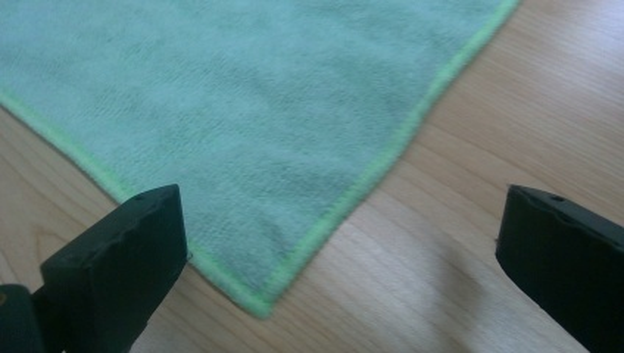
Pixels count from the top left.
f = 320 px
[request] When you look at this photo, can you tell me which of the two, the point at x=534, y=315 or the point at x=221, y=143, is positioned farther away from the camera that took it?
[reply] the point at x=221, y=143
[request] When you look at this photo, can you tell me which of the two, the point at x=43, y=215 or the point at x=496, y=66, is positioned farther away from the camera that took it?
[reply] the point at x=496, y=66
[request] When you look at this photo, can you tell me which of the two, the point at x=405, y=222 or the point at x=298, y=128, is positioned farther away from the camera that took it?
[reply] the point at x=298, y=128
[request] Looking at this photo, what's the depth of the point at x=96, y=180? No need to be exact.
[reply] 130mm
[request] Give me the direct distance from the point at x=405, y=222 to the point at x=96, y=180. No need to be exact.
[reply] 125mm
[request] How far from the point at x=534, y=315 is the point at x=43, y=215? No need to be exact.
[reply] 182mm
